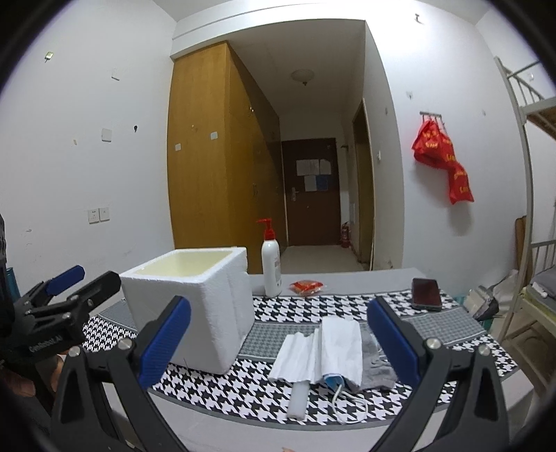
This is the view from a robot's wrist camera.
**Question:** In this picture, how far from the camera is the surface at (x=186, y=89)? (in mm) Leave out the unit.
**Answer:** 1467

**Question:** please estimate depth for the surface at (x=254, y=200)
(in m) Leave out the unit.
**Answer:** 2.256

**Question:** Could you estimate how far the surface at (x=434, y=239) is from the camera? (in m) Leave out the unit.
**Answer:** 1.235

